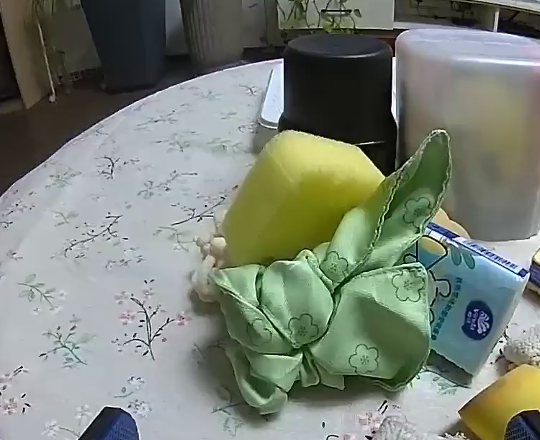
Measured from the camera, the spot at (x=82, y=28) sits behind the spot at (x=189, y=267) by 185 centimeters.
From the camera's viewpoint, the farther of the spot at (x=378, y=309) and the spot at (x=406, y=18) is the spot at (x=406, y=18).
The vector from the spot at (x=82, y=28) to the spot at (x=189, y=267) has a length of 236 centimeters.
